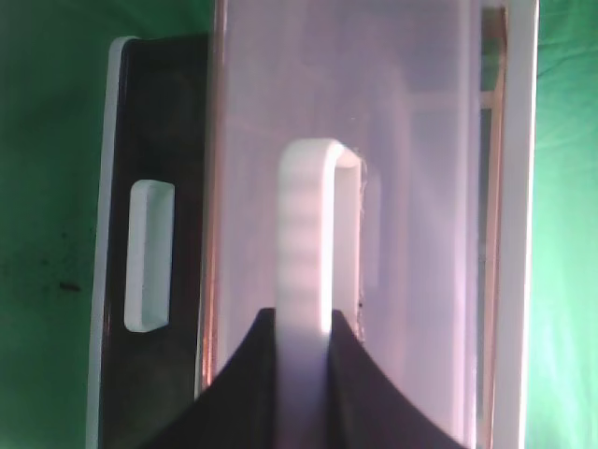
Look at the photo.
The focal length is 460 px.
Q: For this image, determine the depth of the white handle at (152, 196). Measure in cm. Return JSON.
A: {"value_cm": 34.4}
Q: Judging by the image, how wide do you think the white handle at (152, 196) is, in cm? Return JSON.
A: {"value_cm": 3.4}
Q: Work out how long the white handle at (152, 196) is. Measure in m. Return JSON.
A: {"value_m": 0.111}
